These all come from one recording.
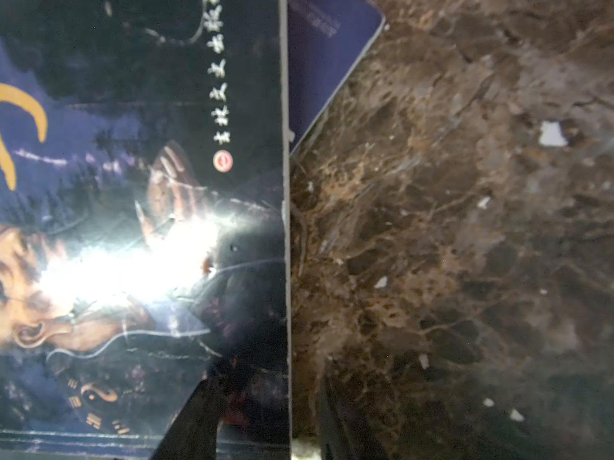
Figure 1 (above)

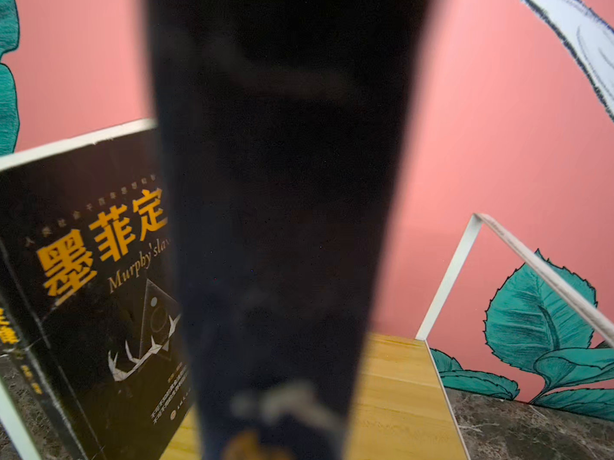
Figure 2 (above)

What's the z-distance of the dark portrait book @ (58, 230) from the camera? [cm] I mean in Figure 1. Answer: 7.8 cm, roughly.
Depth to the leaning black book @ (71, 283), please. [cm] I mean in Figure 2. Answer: About 12.6 cm.
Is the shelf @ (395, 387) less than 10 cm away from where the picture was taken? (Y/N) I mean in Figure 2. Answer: N
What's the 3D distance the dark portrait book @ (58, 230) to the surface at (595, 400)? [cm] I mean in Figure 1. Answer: Just about 16.5 cm.
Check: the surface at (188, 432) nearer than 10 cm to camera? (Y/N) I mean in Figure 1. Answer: Y
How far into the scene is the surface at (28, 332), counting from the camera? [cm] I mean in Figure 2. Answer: Its depth is about 10.8 cm.
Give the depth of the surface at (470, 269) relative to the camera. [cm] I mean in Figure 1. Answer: The depth is 9.8 cm.
